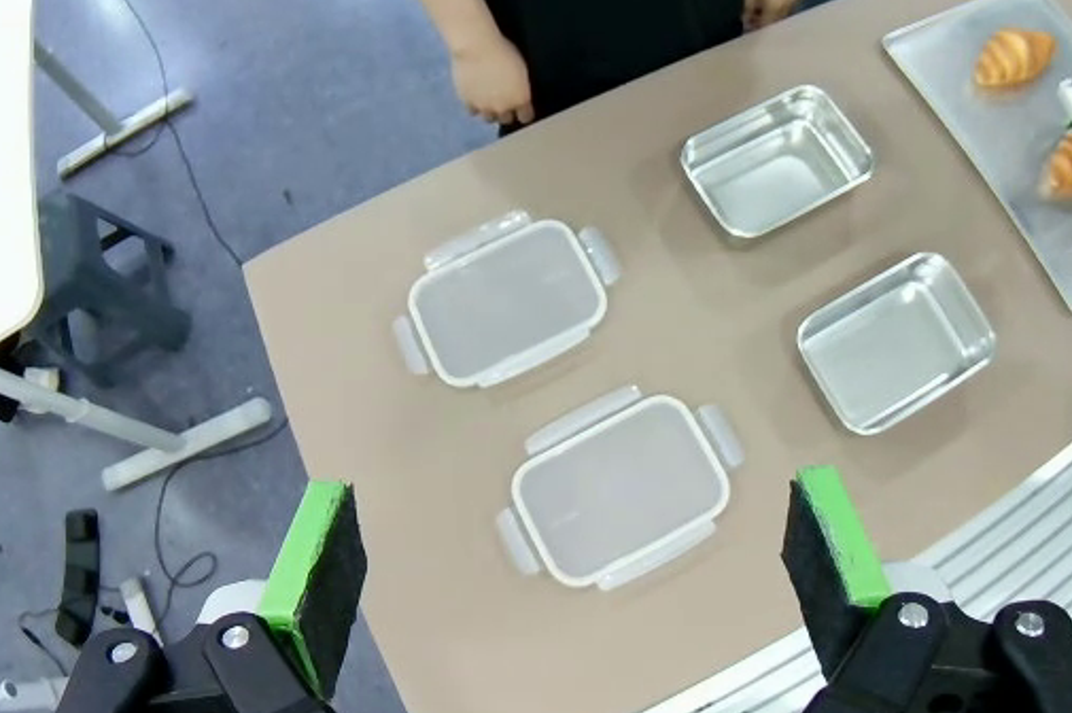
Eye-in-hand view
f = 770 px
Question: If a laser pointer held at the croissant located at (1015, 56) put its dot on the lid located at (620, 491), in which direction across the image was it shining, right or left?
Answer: left

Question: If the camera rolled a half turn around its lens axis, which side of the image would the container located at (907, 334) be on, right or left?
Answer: left

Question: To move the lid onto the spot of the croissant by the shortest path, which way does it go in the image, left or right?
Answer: right

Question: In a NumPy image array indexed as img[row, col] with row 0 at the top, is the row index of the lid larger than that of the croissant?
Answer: yes

